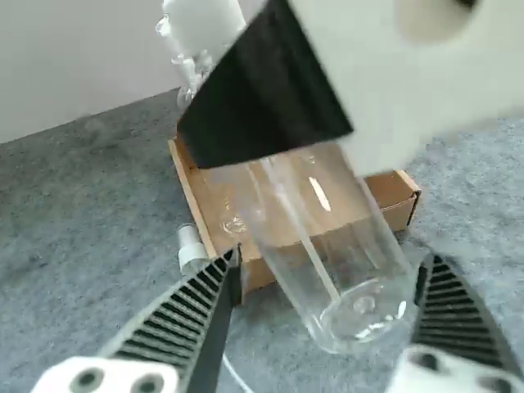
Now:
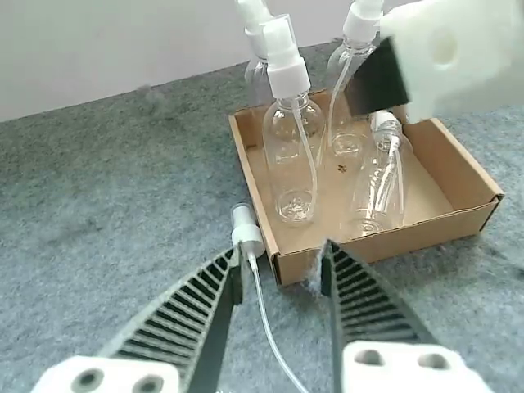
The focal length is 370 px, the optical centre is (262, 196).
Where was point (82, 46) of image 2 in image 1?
[14, 82]
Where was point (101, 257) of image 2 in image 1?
[46, 293]
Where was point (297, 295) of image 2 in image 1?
[246, 306]
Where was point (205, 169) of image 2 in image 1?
[150, 193]
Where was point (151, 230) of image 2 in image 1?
[98, 259]
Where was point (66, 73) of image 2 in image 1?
[0, 110]
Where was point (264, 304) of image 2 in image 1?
hidden
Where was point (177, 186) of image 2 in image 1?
[122, 212]
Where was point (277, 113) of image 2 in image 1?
hidden
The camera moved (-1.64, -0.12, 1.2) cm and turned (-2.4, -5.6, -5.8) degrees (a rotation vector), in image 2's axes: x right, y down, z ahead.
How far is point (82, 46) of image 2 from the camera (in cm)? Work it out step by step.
Match in image 1: (14, 82)
Lens distortion: small
Corrected for the turn = (14, 82) rotated by (2.4, 5.6, 5.8) degrees = (73, 50)
Shift in x = 73 - 82 = -9 px, too small to triangulate
Estimated depth ~ 39.2 cm
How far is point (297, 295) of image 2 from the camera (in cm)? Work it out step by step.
Match in image 1: (246, 306)
Lens distortion: small
Corrected for the turn = (246, 306) rotated by (2.4, 5.6, 5.8) degrees = (272, 289)
Shift in x = 272 - 297 = -25 px
Pixels from centre = 272 - 262 = 10 px
Depth = (focal length * move right - pixels from centre * move ahead) / shift = (370 * (-1.64) - 10 * 1.2) / (-25) = (-606.8 - 12) / (-25) = -618.8 / (-25) = 24.8 cm
